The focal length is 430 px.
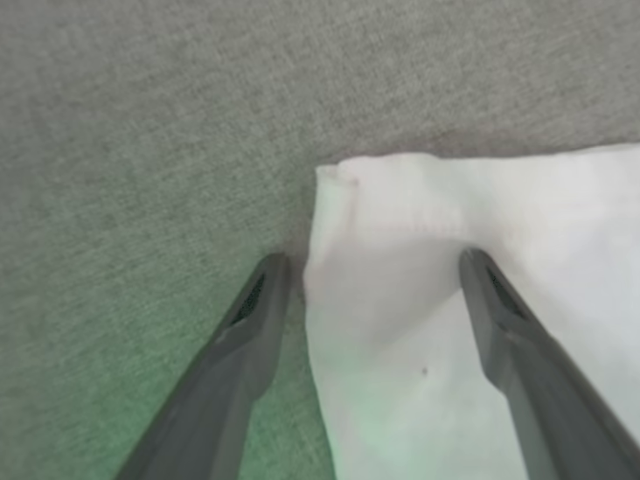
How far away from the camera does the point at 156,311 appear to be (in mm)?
123

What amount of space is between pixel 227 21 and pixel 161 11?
18mm

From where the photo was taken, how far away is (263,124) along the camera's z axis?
0.401 feet

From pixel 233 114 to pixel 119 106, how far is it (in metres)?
0.03

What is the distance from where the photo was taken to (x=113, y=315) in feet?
0.40

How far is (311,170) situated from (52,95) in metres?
0.07

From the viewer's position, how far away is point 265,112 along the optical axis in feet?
0.40

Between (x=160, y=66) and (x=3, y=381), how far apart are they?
9.0 centimetres

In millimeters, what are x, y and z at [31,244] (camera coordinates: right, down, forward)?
(-73, 1, 120)

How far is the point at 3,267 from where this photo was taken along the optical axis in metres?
0.12

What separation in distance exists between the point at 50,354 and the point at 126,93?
0.07m

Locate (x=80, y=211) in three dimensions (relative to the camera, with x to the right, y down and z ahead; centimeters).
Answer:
(-6.1, -0.8, 12.0)

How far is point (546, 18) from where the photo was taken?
0.407ft

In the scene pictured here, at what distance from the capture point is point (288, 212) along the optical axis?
124mm

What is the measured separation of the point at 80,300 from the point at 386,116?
96 millimetres

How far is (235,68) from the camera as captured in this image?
0.12m

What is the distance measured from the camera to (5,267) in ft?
0.39

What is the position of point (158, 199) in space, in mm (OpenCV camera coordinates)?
(-42, -11, 121)
